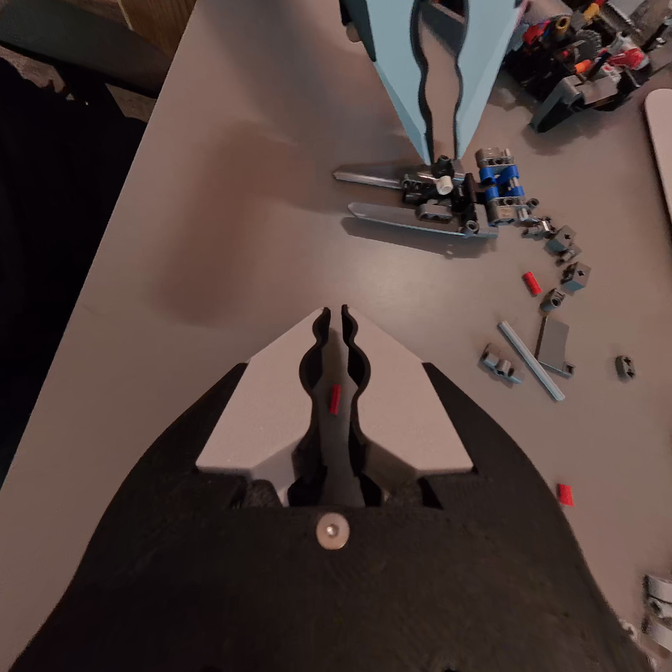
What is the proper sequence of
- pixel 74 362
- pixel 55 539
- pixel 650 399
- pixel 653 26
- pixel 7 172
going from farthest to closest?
pixel 653 26 > pixel 7 172 > pixel 650 399 > pixel 74 362 > pixel 55 539

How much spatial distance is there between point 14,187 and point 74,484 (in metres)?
0.243

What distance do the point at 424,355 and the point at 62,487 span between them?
19.2 cm

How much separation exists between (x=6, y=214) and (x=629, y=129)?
0.505 meters

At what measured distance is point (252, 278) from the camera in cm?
16.9

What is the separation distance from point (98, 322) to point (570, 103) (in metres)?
0.338

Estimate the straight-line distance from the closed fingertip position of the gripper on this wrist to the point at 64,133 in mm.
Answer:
344

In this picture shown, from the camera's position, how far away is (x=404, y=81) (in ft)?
0.506

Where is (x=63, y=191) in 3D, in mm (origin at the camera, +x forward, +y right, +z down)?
(254, -246, -130)

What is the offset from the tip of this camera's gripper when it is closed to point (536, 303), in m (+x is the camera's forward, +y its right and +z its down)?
(0.032, 0.131, -0.006)

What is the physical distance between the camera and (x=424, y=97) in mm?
165

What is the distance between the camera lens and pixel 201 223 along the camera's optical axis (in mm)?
174

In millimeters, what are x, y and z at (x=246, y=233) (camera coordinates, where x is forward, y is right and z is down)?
(176, -56, -64)

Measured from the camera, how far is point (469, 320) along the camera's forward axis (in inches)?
6.96

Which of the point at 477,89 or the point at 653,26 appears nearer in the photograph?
the point at 477,89

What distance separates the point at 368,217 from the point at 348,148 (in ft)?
0.214

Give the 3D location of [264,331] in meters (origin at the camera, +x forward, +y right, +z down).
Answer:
(0.161, -0.041, -0.002)

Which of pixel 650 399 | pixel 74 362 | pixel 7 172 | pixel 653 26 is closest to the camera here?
pixel 74 362

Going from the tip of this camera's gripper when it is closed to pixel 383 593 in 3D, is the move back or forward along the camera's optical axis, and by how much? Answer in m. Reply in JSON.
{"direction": "back", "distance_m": 0.110}

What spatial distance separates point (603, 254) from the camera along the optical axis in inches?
7.93

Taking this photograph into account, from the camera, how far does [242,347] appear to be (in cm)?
15.7

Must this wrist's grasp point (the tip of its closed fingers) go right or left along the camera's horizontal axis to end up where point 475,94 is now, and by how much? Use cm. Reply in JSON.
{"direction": "right", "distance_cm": 7.3}

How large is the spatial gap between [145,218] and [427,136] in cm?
17.8

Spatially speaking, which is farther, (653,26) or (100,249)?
(653,26)

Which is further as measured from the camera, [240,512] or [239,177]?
[239,177]

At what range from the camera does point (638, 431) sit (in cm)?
16.9

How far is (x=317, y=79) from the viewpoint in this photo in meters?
0.215
